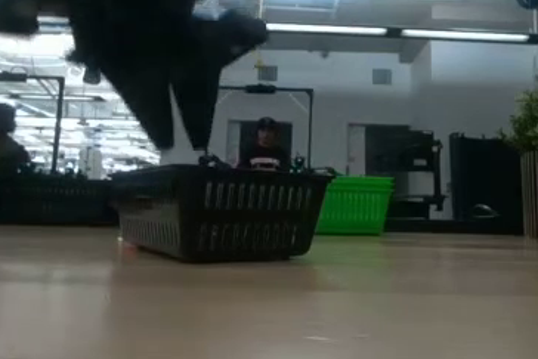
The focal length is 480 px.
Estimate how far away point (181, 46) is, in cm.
32.8
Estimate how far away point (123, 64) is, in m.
0.284
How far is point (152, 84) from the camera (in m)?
0.272
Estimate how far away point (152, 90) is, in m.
0.273
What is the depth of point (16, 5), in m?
0.231
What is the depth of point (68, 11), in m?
0.258
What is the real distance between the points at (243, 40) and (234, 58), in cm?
1.9
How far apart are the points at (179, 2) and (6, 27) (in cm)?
10.5
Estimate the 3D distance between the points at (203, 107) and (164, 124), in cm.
3.6
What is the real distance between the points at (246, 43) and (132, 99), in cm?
12.1
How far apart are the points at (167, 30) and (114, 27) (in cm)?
5.5
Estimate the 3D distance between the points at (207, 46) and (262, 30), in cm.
5.6
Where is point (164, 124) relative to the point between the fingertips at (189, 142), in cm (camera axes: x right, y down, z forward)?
-1.0, -1.0, -1.7
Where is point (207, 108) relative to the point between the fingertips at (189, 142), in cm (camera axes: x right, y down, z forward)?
0.9, -2.2, 1.1
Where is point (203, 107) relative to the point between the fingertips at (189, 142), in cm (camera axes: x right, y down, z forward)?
0.6, -2.3, 1.2
